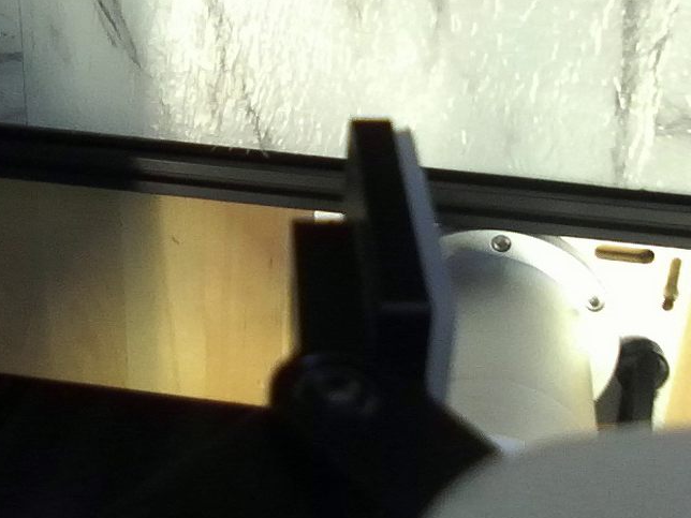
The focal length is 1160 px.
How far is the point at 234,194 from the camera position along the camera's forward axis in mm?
577

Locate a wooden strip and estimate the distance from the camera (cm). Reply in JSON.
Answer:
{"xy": [72, 283], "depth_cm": 64.1}

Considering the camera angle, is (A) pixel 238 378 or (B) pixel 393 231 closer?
(B) pixel 393 231

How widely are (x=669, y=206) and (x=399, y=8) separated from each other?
0.518ft

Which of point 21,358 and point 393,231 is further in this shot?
point 21,358

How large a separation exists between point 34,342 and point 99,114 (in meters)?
0.159

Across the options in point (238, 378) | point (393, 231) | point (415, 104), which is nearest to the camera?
point (393, 231)

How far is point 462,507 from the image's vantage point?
77 millimetres

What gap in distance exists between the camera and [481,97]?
549mm

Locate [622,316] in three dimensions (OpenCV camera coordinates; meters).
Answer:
(0.139, 0.028, 0.602)

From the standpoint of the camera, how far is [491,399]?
1.522 ft

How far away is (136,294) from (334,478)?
555 mm

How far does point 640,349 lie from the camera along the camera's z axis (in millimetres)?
606

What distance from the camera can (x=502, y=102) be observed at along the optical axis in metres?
0.550

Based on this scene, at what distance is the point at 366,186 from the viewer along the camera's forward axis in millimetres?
125

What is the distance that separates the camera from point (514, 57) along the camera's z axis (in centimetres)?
53.8

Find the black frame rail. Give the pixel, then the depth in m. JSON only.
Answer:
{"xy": [137, 165], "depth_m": 0.579}

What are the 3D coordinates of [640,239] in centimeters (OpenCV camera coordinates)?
(13.8, -1.0, 56.3)

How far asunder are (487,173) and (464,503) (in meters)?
0.498
